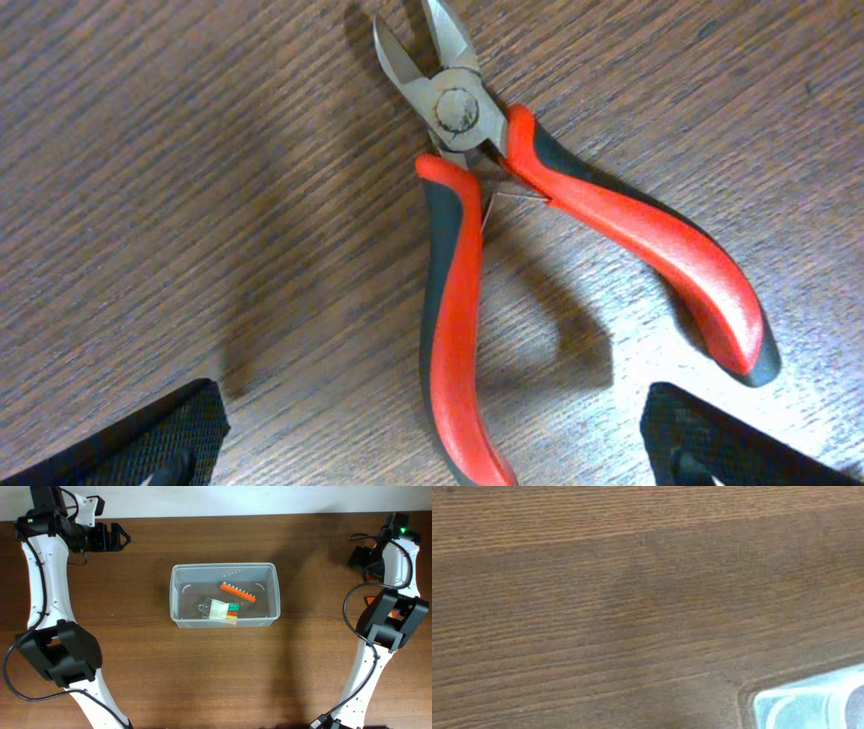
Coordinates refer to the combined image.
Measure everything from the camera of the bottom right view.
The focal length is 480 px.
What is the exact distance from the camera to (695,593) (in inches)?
13.29

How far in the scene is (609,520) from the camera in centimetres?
32.3

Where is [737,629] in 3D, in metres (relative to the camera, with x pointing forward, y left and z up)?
(0.345, -0.063, -0.015)

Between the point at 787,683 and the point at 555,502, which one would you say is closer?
the point at 555,502

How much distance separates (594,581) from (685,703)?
0.101m

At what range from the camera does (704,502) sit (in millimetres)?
350

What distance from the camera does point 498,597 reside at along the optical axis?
0.959ft

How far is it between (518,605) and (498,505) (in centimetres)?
6.4

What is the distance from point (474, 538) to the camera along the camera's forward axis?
0.292 metres

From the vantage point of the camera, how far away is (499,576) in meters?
0.294

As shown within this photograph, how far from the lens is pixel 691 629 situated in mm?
333

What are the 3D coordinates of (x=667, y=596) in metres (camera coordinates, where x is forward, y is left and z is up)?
(0.330, -0.013, 0.008)

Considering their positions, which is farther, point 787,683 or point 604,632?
point 787,683

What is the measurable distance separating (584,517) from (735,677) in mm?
151

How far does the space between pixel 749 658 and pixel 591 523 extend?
145 millimetres

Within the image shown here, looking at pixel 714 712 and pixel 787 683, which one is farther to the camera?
pixel 787 683

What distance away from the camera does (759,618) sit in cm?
35.3
